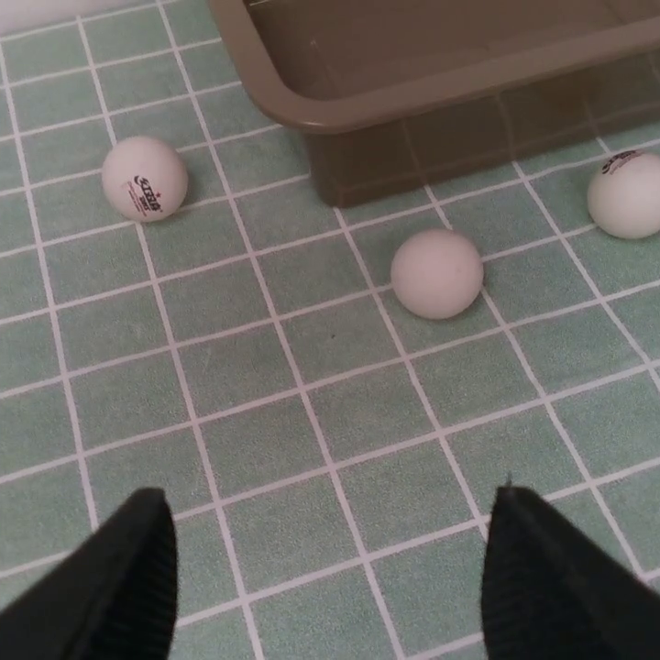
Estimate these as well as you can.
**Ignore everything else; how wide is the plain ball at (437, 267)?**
I'd estimate 4cm.

